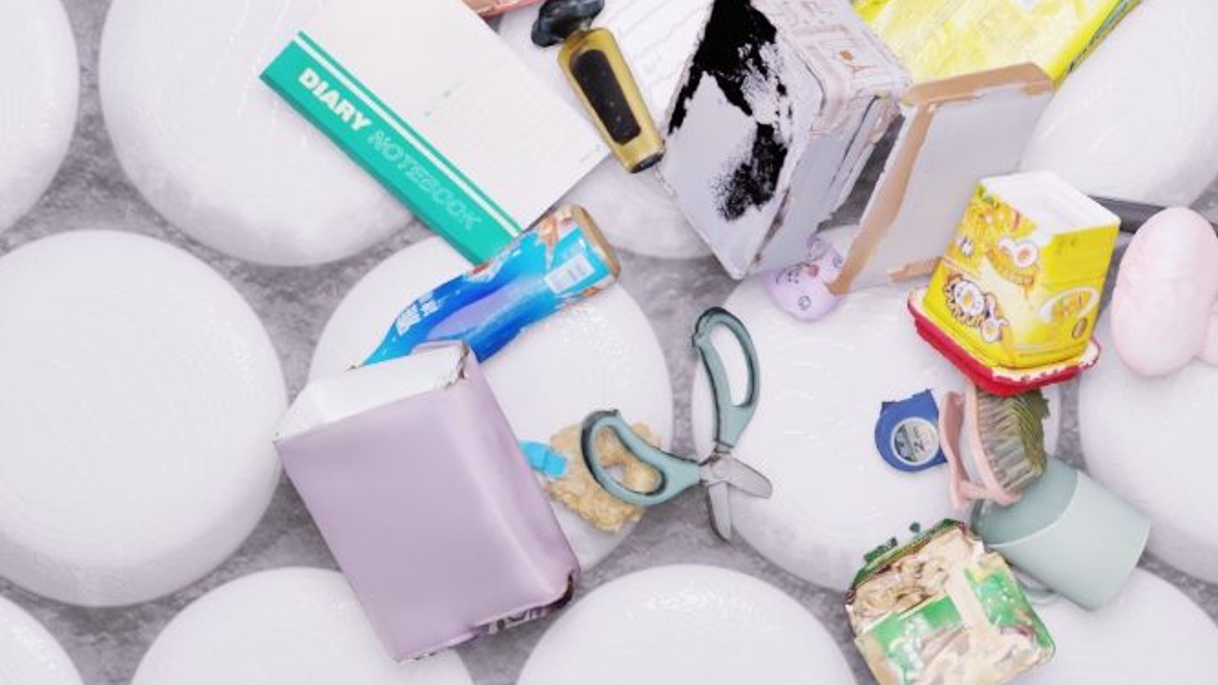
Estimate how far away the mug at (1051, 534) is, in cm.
121.1
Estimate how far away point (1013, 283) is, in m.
1.10
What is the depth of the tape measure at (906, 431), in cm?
122.8
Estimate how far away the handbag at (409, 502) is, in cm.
116.1
